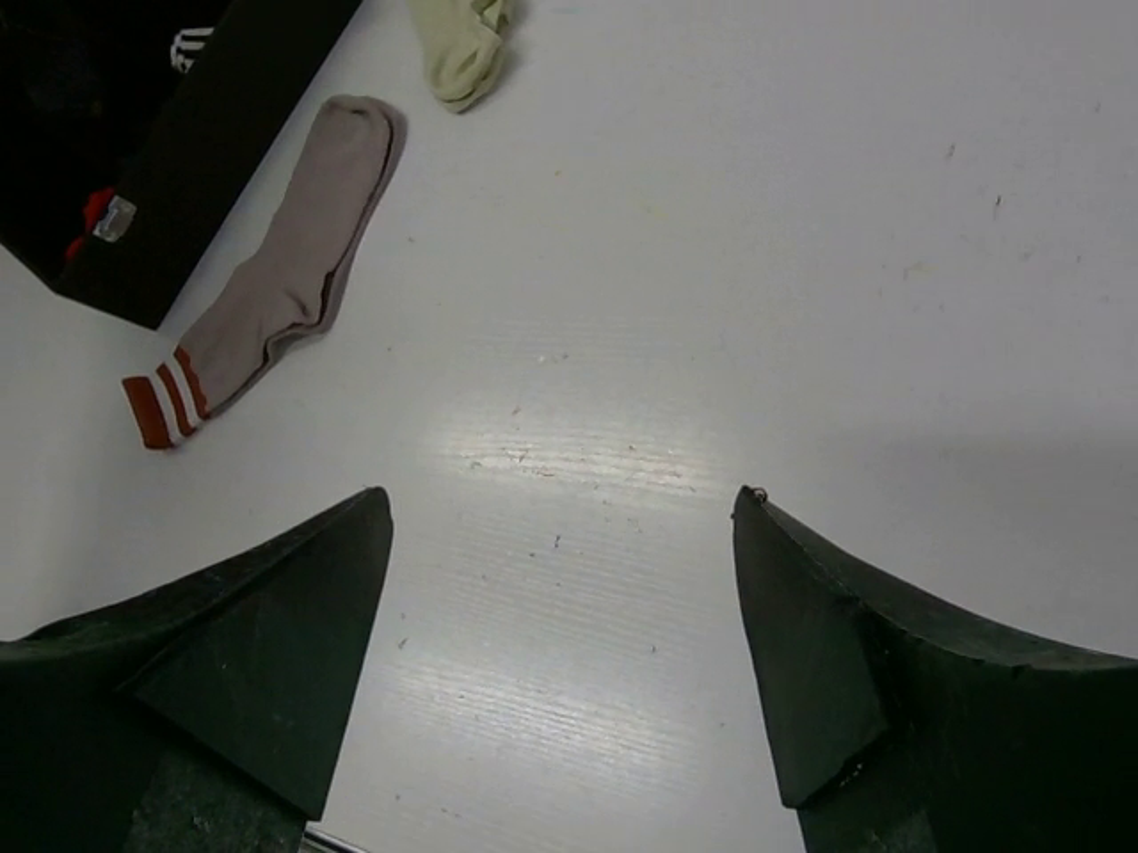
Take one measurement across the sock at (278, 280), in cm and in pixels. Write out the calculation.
Actual size ~ 29.1 cm
Edges: (157, 449), (398, 116)
Size in the image = sqrt((398 - 157)**2 + (449 - 116)**2) = 411 px
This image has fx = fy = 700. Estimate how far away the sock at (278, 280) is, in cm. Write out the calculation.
Depth = focal length * actual size / size in the image = 700 * 29.1 / 411 = 49.6 cm
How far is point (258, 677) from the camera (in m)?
0.091
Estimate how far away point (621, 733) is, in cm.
33.6
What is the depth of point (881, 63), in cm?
36.6
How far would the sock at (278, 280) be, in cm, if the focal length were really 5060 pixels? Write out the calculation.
Depth = focal length * actual size / size in the image = 5060 * 29.1 / 411 = 358.3 cm
